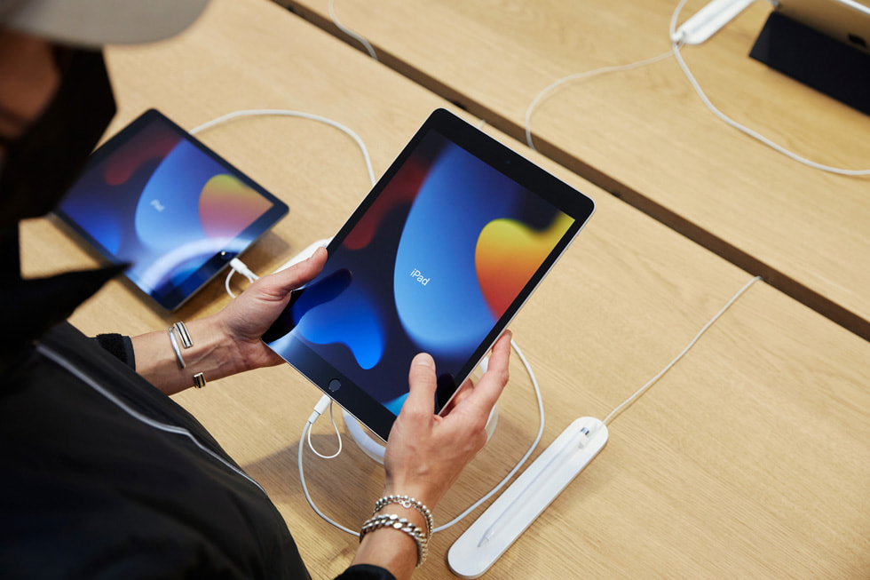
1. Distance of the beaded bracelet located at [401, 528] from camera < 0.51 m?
no
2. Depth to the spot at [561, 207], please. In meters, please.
about 0.917 m
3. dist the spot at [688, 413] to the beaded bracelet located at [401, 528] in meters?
about 0.372 m
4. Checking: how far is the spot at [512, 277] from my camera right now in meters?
about 0.918 m
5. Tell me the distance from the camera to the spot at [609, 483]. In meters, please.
about 0.960 m
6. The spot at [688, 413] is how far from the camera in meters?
about 1.000 m
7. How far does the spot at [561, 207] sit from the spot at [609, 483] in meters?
about 0.304 m
